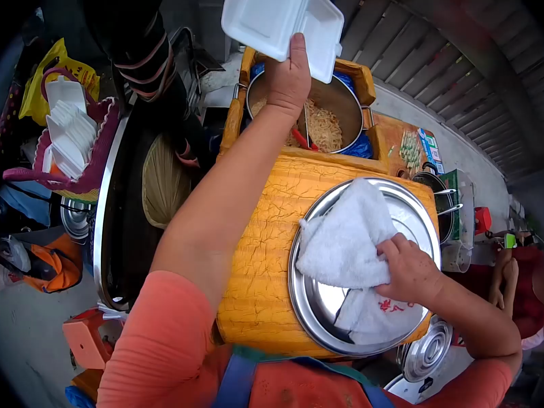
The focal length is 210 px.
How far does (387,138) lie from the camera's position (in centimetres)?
86.7

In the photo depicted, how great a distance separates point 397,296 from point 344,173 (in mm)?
248

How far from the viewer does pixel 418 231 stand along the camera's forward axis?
352mm

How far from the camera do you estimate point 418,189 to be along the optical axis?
41.4 centimetres

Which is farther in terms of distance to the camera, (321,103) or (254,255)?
(321,103)

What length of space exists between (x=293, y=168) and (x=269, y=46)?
22.5 cm

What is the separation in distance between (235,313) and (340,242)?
0.692 feet

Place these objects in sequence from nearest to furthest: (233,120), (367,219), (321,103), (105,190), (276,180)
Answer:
1. (105,190)
2. (367,219)
3. (276,180)
4. (233,120)
5. (321,103)

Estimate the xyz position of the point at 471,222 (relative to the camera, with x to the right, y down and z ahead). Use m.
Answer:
(0.958, 0.074, 0.660)

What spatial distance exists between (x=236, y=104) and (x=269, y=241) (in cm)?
34.7

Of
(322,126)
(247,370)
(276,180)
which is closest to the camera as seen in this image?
(247,370)

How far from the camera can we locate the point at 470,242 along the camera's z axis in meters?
0.64

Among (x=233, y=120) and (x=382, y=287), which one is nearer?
(x=382, y=287)

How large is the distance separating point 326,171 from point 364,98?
386mm

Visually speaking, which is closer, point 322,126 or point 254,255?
point 254,255

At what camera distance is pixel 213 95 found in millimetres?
790

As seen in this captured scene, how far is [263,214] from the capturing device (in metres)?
0.36

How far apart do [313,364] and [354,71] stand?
789 mm

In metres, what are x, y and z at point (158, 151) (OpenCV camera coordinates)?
(-0.264, -0.123, 0.423)

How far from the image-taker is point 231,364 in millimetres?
191

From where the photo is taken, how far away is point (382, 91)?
156.1cm

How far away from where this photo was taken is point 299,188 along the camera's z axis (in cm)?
37.4

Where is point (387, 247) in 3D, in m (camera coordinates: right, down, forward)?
(0.184, 0.069, 0.293)
